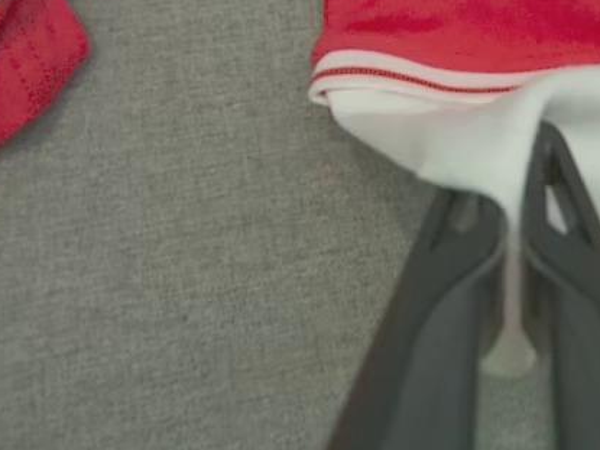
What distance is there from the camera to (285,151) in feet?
0.609

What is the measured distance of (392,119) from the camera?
0.534ft

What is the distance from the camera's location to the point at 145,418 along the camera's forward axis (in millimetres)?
175

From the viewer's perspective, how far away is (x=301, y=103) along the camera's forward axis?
0.189m

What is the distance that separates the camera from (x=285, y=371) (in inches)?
6.79

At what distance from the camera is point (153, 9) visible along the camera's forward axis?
0.666ft

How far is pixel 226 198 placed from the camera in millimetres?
185

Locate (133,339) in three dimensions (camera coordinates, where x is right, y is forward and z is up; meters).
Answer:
(-0.036, 0.179, -0.025)

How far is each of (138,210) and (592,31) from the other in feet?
0.403

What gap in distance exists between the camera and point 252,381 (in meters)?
0.173

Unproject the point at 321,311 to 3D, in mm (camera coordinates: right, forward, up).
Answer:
(6, 174, -20)

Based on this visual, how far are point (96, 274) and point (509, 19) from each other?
117 millimetres

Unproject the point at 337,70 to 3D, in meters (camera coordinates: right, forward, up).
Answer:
(0.009, 0.174, 0.038)

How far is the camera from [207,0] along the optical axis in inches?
7.94

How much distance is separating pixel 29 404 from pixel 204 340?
3.8 centimetres
